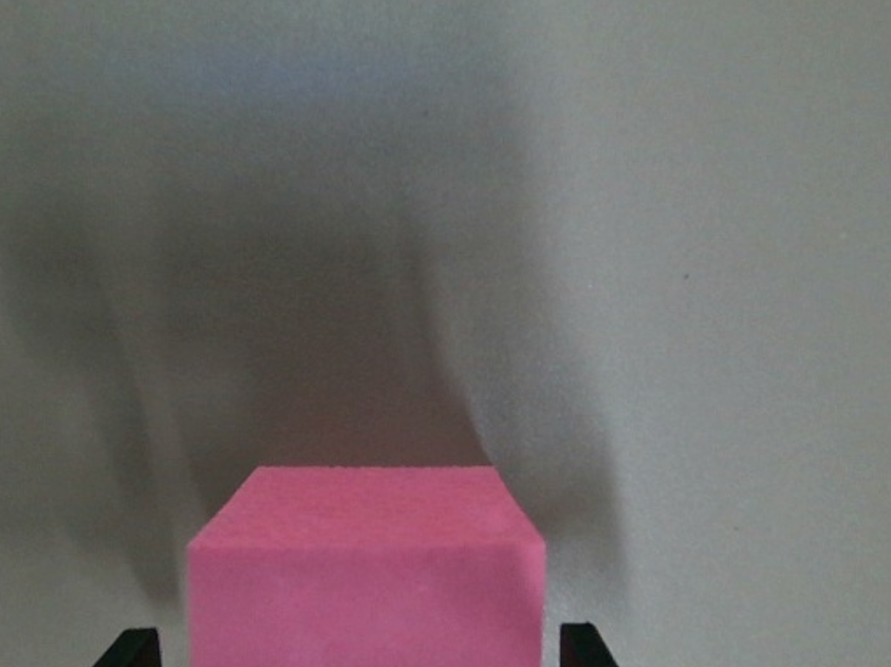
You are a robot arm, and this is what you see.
Prompt: What's the horizontal offset of the pink block from the tool tip in this view?
Response: 4 millimeters to the right

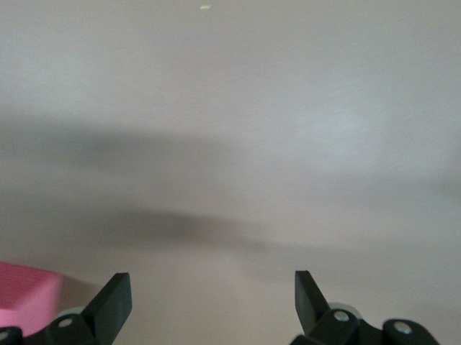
Prompt: What's the horizontal offset of the pink block from the tool tip in this view?
(A) 155 millimeters to the right
(B) 155 millimeters to the left
Response: B

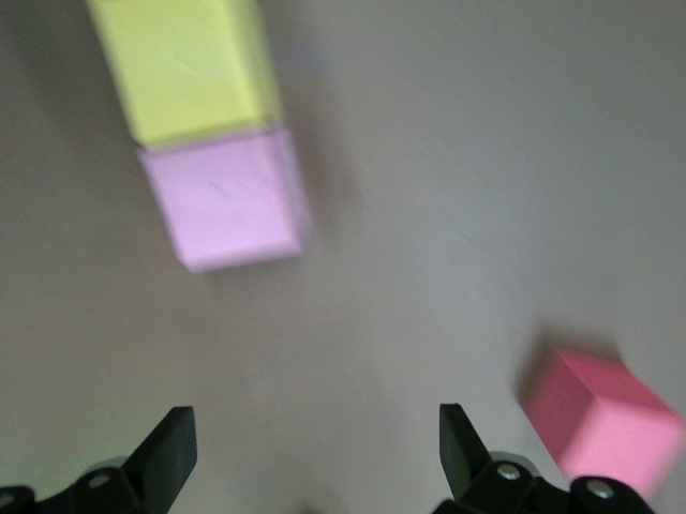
Prompt: What's the horizontal offset of the pink block at (598, 420) from the tool tip in this view?
(A) 167 millimeters to the right
(B) 167 millimeters to the left
Response: A

